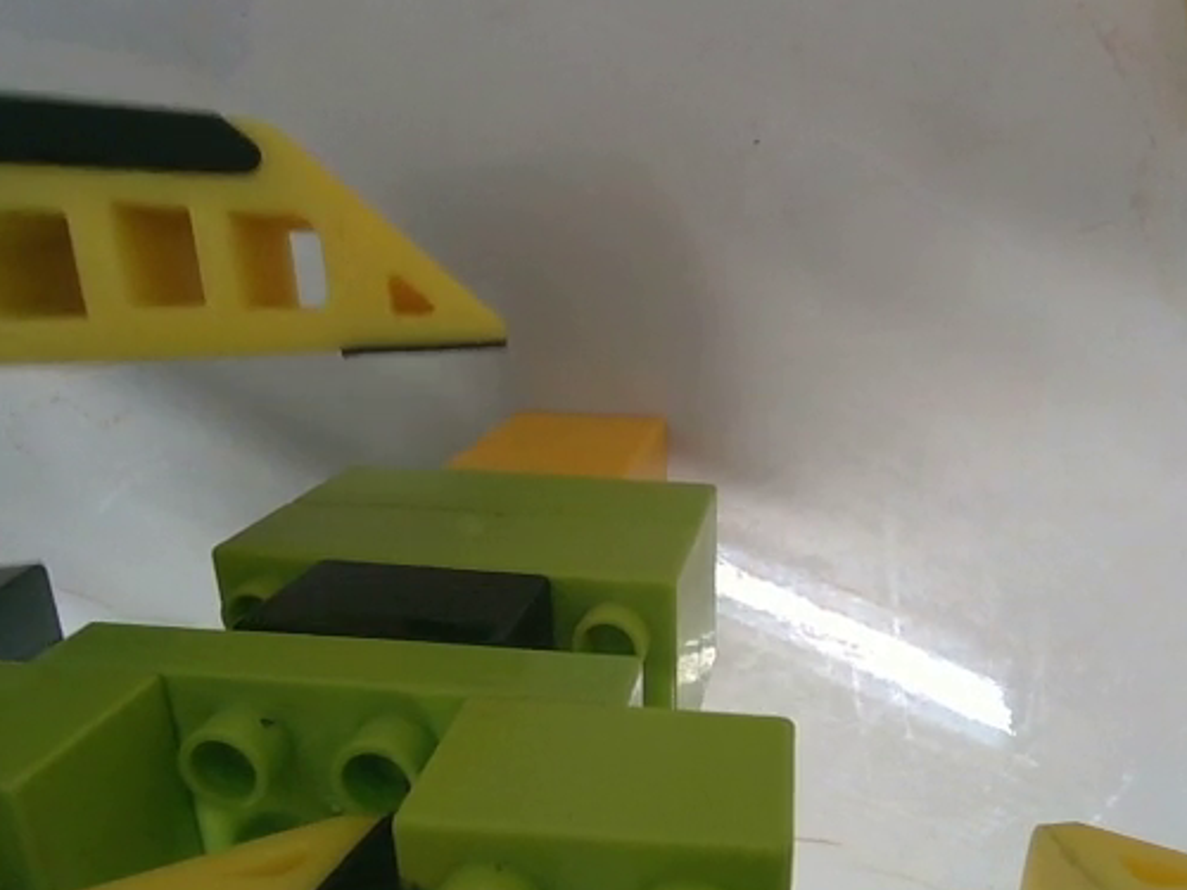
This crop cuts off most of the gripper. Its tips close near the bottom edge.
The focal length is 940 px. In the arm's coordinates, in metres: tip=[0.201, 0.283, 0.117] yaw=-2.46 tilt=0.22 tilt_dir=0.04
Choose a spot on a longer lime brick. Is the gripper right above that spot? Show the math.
Longer lime brick: at (597, 853)
Where the gripper would land: (714, 860)
Error right in the image ≈ -0.006 m
Error up in the image ≈ 0.015 m
Image right, in the arm's axes = (cos(yaw), sin(yaw)) = (cos(-2.46), sin(-2.46)) = (-0.777, -0.630)
Image up, in the arm's axes = (-sin(yaw), cos(yaw)) = (0.630, -0.777)
Move = error right × image right + error up × image up = -0.006 × (-0.777, -0.630) + 0.015 × (0.630, -0.777) = (0.014, -0.008) m
Goal = tip + move = (0.201, 0.283) + (0.014, -0.008) = (0.215, 0.275) m
Distance to move = √(0.014² + (-0.008)²) = 0.016 m
Lined up (within 0.02 m)? 0.016 < 0.02, so yes
